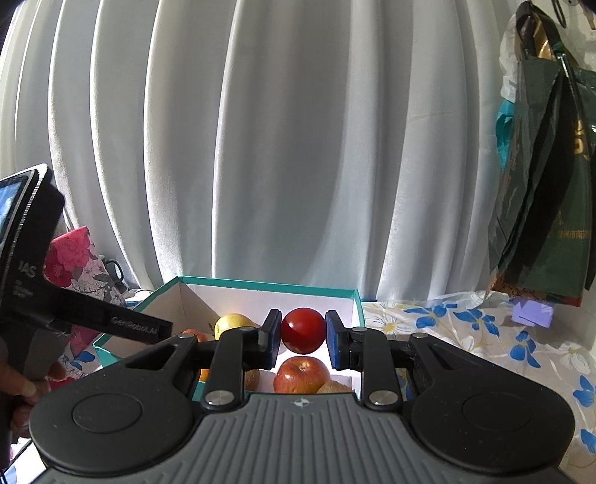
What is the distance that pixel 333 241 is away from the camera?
0.540 metres

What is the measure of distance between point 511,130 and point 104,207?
33.22 inches

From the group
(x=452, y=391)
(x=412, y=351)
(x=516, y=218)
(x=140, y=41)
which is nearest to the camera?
(x=452, y=391)

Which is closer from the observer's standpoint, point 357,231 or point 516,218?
point 516,218

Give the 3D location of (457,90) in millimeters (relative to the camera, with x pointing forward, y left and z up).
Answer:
(392, -290, 297)

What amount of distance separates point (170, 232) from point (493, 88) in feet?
2.316

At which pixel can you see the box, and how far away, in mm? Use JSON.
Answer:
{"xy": [359, 309], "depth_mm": 342}

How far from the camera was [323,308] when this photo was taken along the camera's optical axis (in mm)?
395

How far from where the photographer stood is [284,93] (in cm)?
43.2

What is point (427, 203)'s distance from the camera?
18.95 inches

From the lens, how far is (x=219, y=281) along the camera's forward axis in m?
0.411

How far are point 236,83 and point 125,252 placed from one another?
1.382 feet

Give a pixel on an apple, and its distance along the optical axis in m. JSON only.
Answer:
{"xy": [301, 374], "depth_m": 0.294}

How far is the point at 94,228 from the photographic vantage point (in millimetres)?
551

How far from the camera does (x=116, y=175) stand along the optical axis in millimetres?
477

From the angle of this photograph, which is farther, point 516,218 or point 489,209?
point 489,209

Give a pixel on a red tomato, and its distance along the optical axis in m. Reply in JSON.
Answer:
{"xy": [303, 329], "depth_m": 0.129}

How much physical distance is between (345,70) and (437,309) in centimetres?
49.8

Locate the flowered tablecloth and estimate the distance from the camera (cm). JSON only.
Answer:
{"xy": [484, 335], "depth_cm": 42.0}

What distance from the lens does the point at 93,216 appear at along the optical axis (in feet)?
1.768

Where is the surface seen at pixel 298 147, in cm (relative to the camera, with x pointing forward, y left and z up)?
(47.3, 0.5, 18.4)
